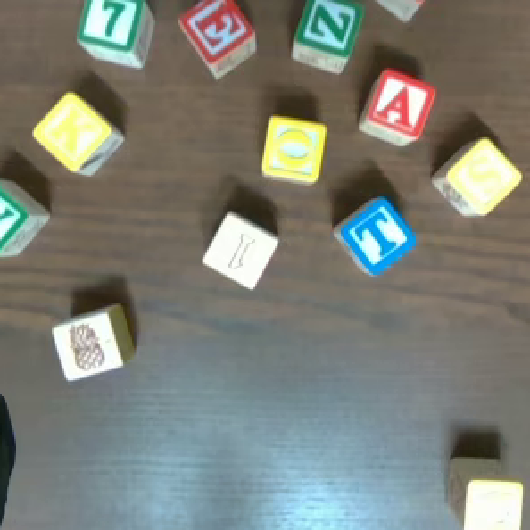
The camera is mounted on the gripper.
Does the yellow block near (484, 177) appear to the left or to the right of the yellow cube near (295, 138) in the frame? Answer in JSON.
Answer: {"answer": "right"}
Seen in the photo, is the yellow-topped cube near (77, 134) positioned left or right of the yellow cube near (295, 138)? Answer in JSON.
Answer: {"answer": "left"}
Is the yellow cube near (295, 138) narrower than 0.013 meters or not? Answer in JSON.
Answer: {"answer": false}
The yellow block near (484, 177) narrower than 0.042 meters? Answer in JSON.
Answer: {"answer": true}
